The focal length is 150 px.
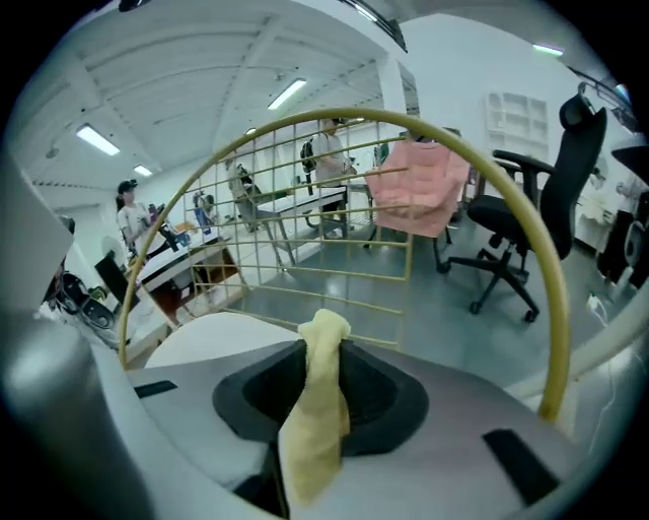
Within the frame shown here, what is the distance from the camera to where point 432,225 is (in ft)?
2.584

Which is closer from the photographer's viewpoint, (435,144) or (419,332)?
(419,332)

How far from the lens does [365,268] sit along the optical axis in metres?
1.069

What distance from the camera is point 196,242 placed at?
73.3cm

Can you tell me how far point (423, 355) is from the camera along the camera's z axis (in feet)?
1.645

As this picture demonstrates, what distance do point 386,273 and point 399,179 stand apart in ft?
2.551

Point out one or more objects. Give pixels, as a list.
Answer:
- cloth (315, 406)

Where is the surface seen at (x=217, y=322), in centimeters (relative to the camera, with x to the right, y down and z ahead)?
(-20.5, 11.6, 24.3)

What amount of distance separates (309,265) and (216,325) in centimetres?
100.8

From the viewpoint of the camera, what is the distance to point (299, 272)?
1175 mm

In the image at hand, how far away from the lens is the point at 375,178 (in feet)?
3.114

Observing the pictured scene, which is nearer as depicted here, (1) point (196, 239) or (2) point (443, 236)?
(1) point (196, 239)

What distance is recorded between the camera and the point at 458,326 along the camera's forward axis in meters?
0.548

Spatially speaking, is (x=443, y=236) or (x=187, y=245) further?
(x=443, y=236)

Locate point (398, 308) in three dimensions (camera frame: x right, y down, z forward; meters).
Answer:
(0.383, 0.244, 0.734)

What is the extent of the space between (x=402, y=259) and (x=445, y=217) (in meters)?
0.430

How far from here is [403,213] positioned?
0.876m

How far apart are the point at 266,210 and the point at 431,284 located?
4.174 feet
